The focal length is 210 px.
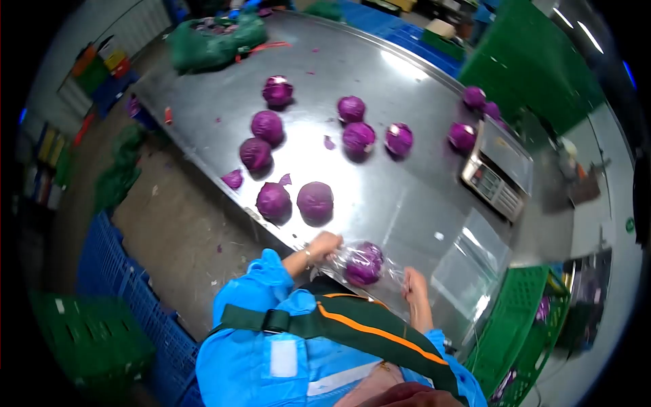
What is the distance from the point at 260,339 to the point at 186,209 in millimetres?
1746

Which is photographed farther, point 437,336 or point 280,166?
point 280,166

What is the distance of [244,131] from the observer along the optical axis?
0.726 metres

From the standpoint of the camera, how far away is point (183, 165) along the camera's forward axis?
160.6 cm

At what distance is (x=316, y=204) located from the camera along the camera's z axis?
0.544 metres

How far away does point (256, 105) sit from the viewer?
77.4 centimetres

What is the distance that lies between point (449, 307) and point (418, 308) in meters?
0.263

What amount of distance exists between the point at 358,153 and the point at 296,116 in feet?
0.913

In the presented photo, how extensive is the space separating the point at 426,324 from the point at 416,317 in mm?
34

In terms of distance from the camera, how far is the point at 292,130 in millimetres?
735

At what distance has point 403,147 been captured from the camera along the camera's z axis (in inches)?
25.46

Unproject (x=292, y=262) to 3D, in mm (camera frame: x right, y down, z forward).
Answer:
(-88, 141, 435)

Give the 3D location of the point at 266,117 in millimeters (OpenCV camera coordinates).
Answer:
(-219, -262, 629)

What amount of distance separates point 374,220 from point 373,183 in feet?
0.438

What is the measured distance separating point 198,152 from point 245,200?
325 millimetres

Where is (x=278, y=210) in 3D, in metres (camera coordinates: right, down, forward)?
(-0.151, 0.038, 0.568)

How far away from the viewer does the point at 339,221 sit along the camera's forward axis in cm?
63.5

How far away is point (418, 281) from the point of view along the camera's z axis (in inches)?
18.89

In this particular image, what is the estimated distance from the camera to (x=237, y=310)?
216mm
